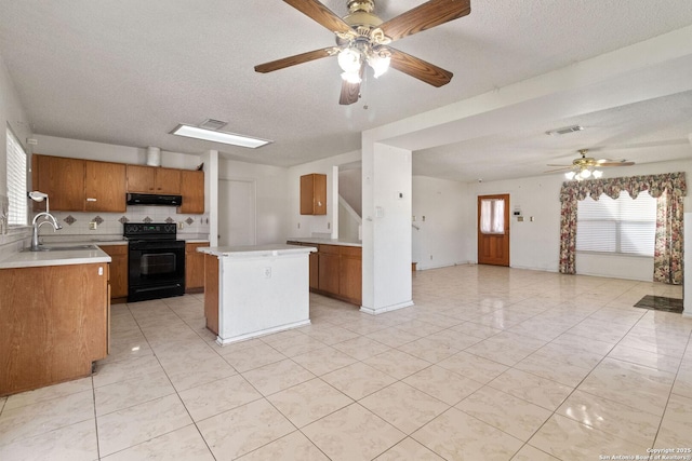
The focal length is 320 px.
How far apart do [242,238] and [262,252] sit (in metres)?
3.42

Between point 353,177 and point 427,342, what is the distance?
475 centimetres

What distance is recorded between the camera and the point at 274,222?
6.76 metres

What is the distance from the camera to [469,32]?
81.6 inches

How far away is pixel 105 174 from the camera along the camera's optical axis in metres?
4.73

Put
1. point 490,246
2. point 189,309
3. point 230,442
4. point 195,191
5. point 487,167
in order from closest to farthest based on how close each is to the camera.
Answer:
1. point 230,442
2. point 189,309
3. point 195,191
4. point 487,167
5. point 490,246

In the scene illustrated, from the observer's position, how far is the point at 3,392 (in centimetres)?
214

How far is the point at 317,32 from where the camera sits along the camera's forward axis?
6.82ft

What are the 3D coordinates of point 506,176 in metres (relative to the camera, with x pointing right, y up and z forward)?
(4.05, 1.36, 7.97)

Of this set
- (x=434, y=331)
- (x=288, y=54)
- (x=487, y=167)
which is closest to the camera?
(x=288, y=54)

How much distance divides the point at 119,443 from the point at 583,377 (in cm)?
310

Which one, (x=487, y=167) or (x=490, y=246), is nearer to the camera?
(x=487, y=167)

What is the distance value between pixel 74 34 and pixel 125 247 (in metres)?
3.29

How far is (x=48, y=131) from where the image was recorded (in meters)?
4.25

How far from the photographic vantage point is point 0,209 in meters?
2.39

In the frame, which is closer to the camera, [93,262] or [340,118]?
[93,262]

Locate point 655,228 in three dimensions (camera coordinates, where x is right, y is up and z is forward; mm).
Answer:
(6179, 43, 6309)

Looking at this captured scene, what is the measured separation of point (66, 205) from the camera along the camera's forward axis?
14.6 ft

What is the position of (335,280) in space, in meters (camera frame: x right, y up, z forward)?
(-0.16, -0.76, 4.84)

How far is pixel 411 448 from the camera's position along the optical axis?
1638 millimetres

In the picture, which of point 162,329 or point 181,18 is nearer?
point 181,18

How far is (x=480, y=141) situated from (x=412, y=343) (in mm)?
3201

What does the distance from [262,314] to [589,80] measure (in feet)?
11.5
